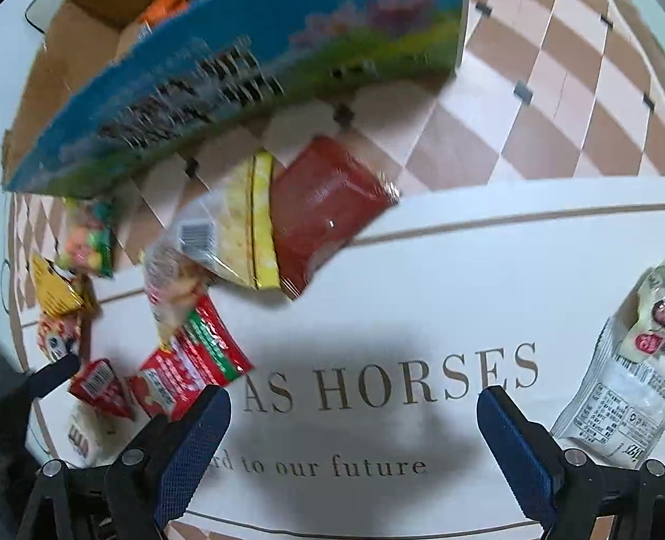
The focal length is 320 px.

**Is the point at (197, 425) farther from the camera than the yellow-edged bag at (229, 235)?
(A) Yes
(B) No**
B

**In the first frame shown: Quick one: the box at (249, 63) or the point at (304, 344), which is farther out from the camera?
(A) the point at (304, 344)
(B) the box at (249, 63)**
A

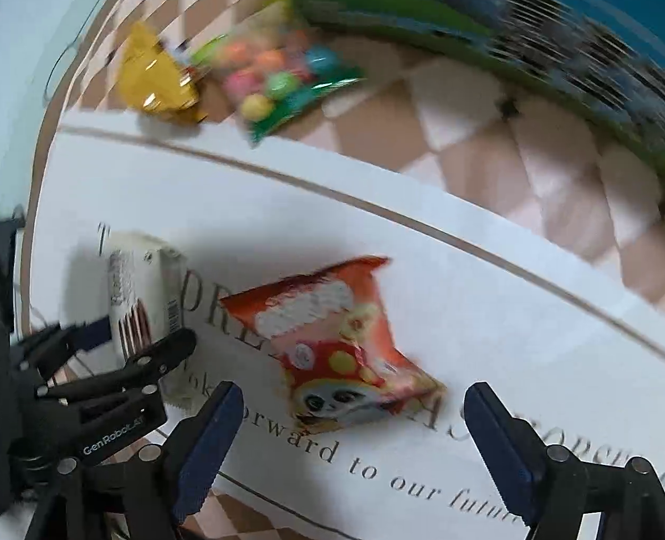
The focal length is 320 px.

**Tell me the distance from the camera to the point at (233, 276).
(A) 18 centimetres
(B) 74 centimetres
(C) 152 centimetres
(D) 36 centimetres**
A

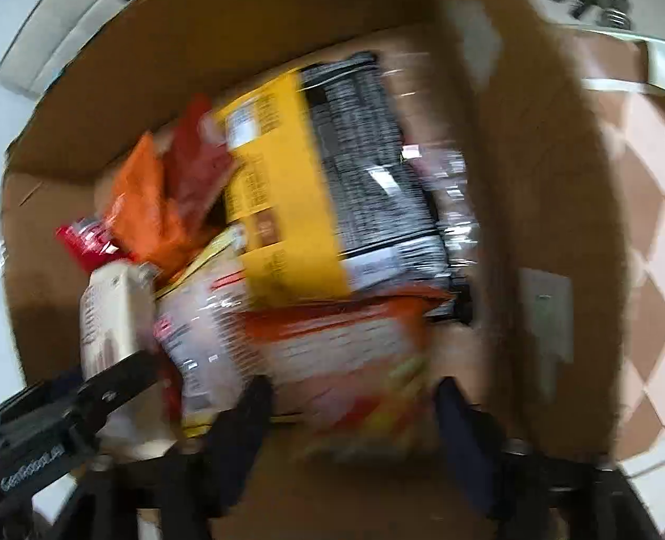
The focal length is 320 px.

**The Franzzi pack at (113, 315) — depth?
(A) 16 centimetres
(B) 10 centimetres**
A

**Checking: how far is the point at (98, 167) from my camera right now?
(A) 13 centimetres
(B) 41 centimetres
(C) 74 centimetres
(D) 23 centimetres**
D

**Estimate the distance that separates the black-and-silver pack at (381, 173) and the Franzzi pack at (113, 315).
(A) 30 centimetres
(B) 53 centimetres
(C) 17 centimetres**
C

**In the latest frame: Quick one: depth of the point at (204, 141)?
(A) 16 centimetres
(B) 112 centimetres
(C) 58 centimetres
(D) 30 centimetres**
A

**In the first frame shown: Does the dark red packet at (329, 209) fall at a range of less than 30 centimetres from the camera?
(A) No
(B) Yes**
B

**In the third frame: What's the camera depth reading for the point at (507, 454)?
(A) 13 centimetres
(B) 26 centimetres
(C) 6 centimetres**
C

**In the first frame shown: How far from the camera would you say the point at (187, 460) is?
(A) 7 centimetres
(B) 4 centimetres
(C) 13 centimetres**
A

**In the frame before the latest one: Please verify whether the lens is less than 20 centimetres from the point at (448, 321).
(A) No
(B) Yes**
B

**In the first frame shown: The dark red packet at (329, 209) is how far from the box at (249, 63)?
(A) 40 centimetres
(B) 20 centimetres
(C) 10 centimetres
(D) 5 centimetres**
C

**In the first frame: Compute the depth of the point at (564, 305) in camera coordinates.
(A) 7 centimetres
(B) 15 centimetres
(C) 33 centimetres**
B

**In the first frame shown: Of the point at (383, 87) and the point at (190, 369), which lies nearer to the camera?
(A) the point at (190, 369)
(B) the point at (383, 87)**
B

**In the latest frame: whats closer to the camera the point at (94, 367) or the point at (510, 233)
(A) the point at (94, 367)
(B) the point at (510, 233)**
B

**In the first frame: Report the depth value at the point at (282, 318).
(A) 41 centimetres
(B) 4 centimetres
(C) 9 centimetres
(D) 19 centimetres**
D

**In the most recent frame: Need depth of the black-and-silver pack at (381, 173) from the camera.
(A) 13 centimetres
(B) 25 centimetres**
A

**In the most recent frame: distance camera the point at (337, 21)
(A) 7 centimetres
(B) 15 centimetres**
B

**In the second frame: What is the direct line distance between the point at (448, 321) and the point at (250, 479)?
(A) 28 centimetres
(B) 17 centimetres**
B

